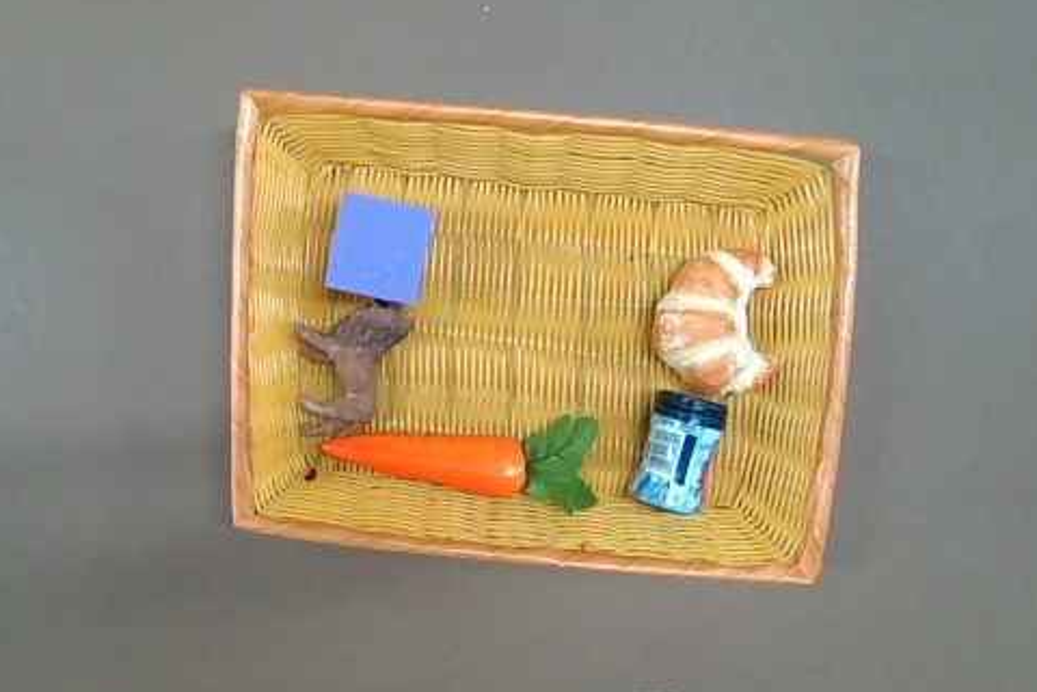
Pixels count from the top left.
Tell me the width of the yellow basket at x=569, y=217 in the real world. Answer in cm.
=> Something like 39.7 centimeters.
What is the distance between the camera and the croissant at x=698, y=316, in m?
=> I'd say 0.550 meters.
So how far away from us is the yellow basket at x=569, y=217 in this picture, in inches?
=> Roughly 23.1 inches from the viewpoint.
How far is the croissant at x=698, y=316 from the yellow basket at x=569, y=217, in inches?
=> I get 4.5 inches.
